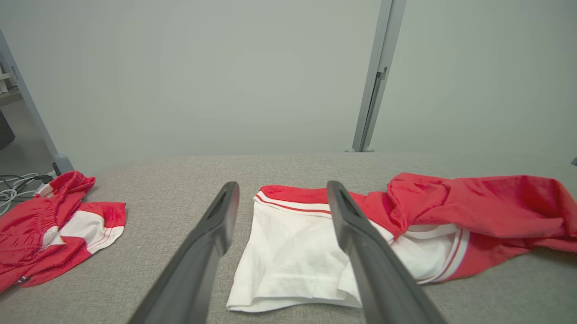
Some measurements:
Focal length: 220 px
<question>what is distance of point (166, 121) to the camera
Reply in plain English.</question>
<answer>The camera is separated from point (166, 121) by 0.667 m.</answer>
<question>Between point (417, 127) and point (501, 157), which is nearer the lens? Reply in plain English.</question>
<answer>Checking point (501, 157) against point (417, 127), the one with less depth is point (501, 157).</answer>
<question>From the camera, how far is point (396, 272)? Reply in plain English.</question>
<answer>Point (396, 272) lies at roughly 0.061 m from the camera.</answer>
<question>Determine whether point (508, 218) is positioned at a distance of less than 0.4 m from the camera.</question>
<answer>Yes</answer>
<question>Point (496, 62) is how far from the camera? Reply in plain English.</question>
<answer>The depth of point (496, 62) is 0.663 m.</answer>
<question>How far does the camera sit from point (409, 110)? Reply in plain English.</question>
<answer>From the viewpoint of this photo, point (409, 110) is 0.735 m away.</answer>
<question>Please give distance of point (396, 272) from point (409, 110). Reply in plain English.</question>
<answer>The estimated distance from point (409, 110) to point (396, 272) is 0.806 m.</answer>
